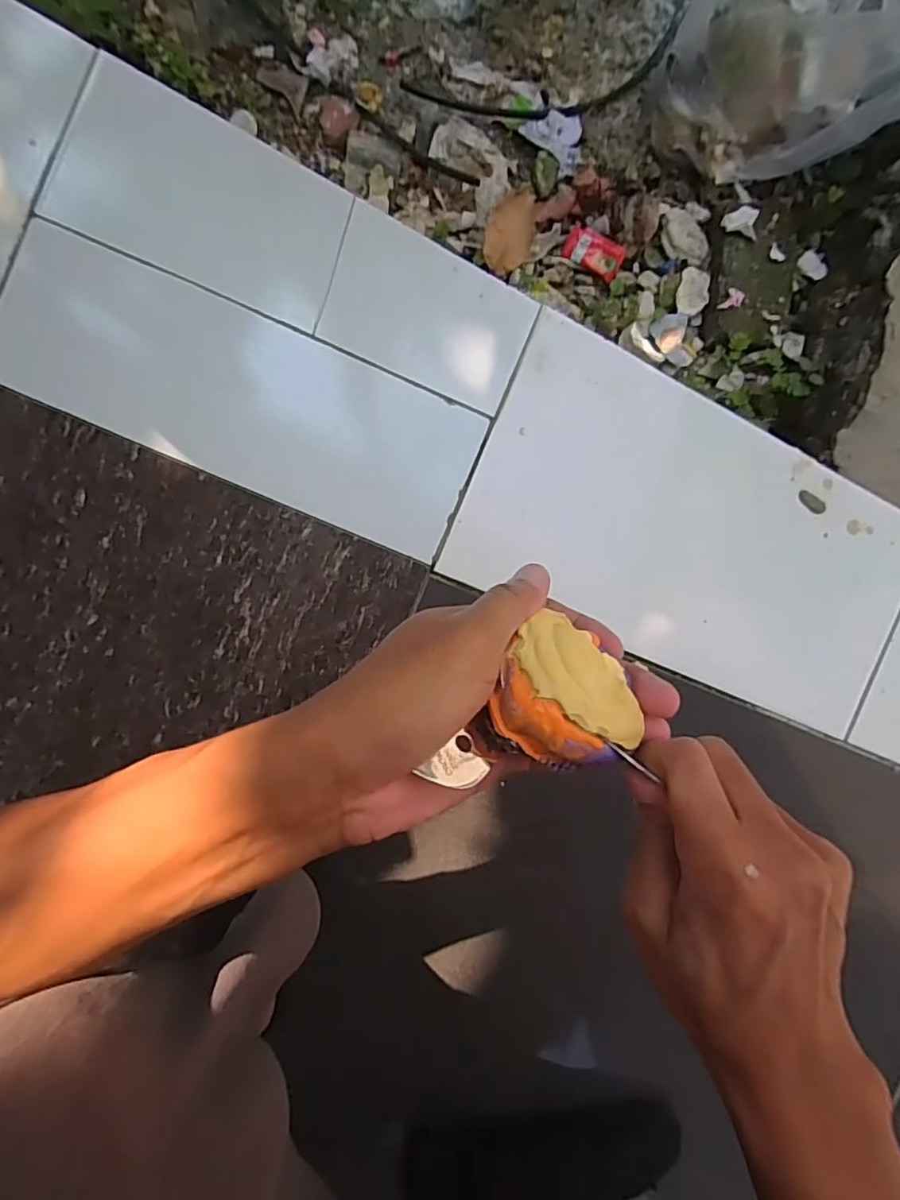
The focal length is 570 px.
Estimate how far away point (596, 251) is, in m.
0.62
